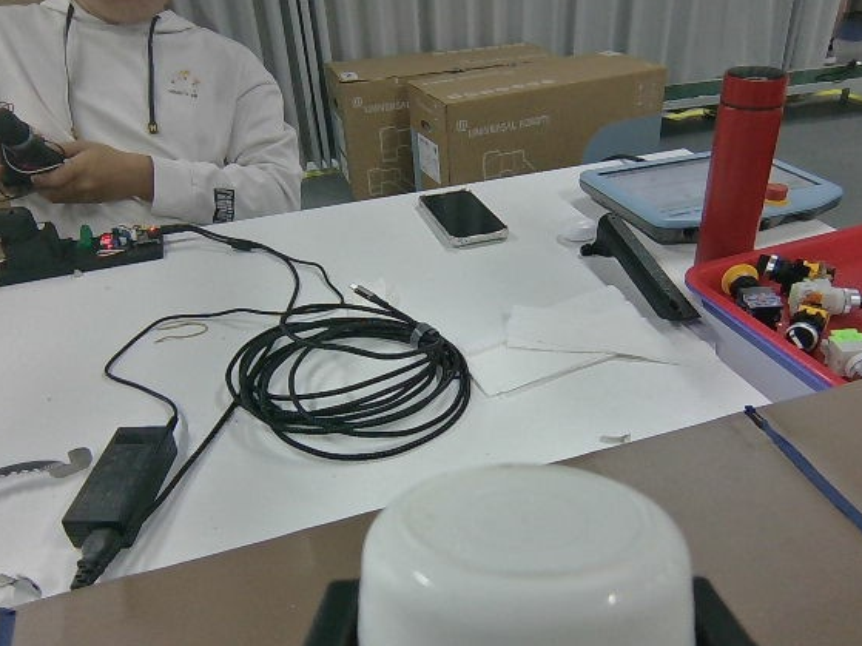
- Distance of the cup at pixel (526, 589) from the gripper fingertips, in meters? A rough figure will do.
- 0.06 m
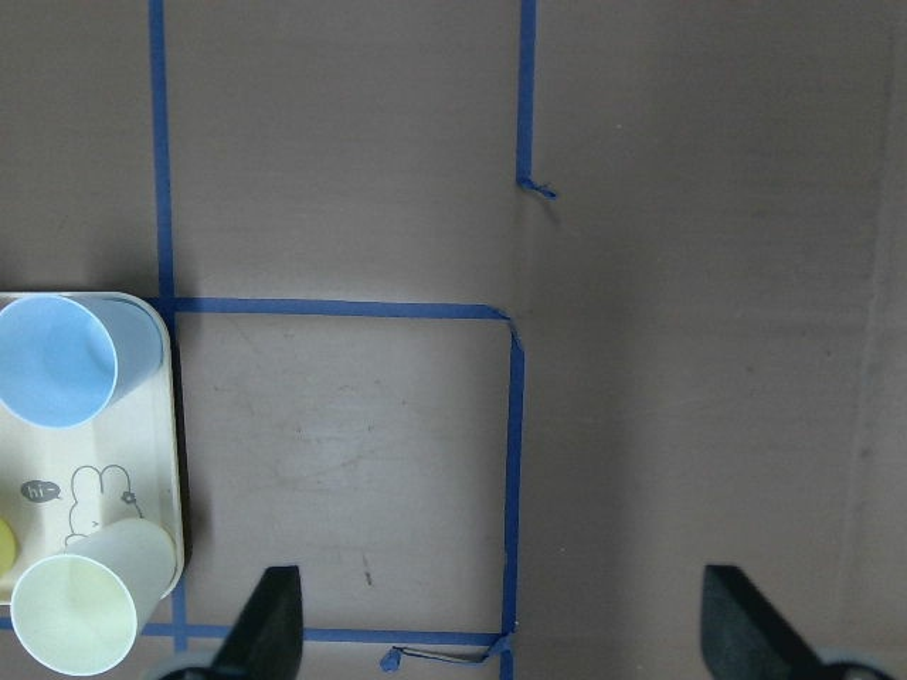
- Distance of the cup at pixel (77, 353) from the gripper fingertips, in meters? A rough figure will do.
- 0.39 m
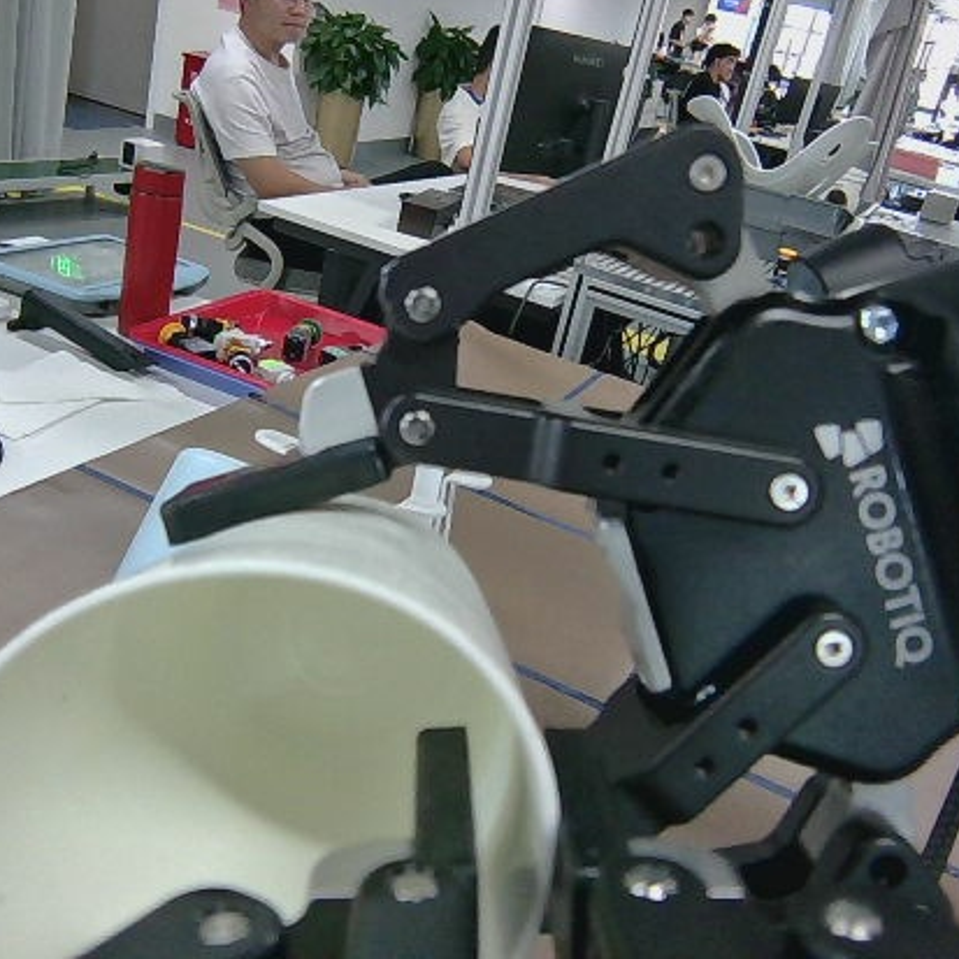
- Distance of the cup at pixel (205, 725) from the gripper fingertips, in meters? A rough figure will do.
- 0.07 m
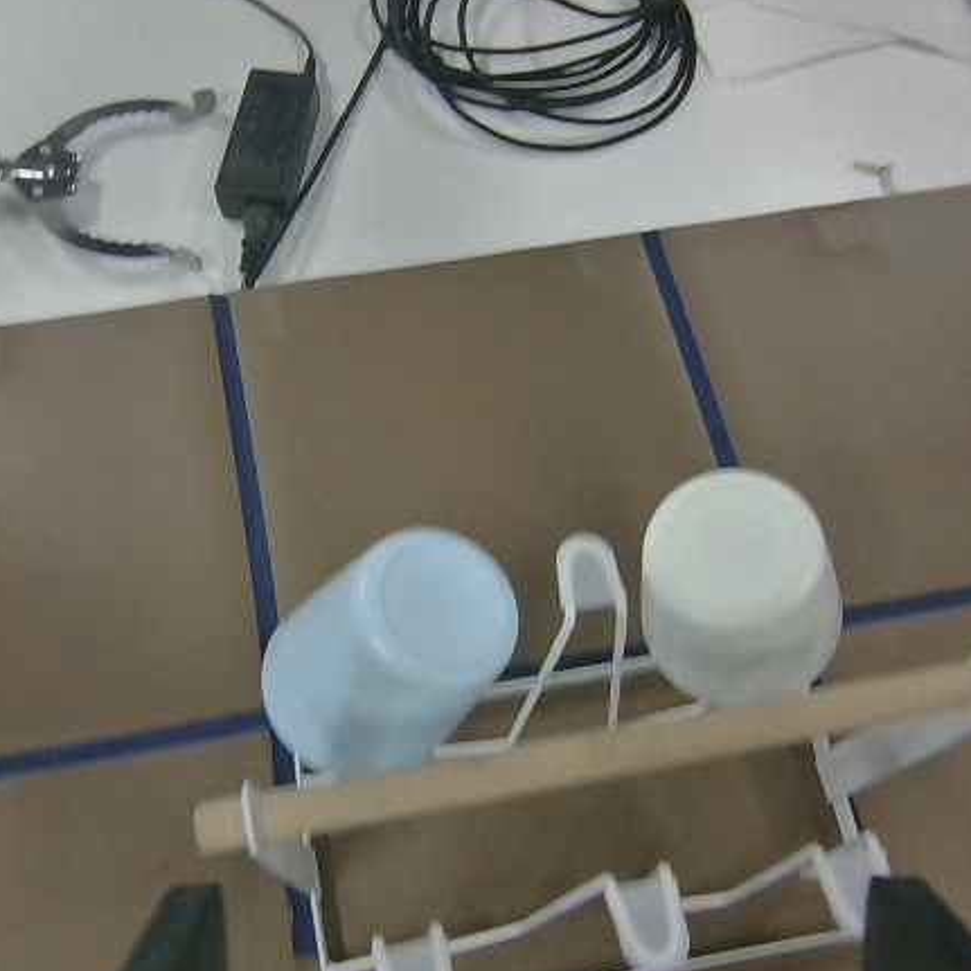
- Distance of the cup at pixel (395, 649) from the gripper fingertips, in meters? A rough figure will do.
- 0.16 m
